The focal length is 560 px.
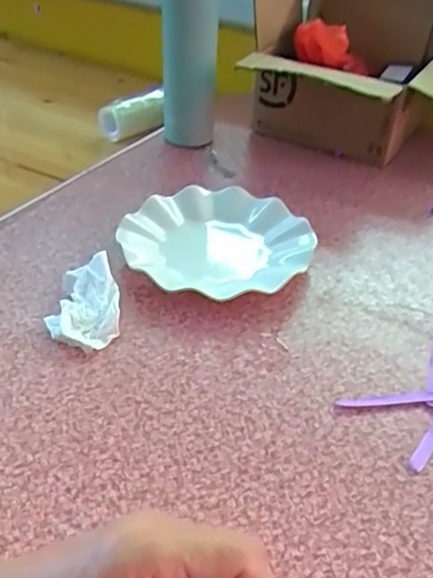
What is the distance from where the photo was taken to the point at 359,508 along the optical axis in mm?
356

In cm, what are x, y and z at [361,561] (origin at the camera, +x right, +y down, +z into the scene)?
(8.7, 16.3, 32.8)

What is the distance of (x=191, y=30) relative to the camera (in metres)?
0.644

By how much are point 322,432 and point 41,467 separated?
198 mm

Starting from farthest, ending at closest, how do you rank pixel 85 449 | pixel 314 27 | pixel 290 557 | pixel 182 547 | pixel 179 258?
pixel 314 27 > pixel 179 258 > pixel 85 449 > pixel 290 557 > pixel 182 547

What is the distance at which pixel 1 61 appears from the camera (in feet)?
3.546

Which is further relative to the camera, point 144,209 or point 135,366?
point 144,209

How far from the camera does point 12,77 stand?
3.549ft

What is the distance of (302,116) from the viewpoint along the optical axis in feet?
2.403

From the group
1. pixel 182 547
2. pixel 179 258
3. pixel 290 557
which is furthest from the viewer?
pixel 179 258

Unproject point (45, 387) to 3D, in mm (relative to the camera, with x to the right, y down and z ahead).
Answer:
(-130, 75, 425)

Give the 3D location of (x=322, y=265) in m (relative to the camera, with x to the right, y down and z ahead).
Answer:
(0.104, -0.023, 0.560)

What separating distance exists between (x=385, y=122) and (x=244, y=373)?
0.388 m

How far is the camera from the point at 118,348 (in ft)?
1.517

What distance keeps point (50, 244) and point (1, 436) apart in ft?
0.791

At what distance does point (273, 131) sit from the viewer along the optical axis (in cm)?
76.3

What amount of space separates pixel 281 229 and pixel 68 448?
308mm

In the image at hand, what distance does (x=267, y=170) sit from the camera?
0.709m

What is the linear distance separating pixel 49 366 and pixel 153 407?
0.307 feet

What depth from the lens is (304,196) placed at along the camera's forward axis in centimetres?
66.0

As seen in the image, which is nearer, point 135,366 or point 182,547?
point 182,547

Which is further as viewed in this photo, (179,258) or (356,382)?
(179,258)

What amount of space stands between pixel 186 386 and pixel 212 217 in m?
0.226
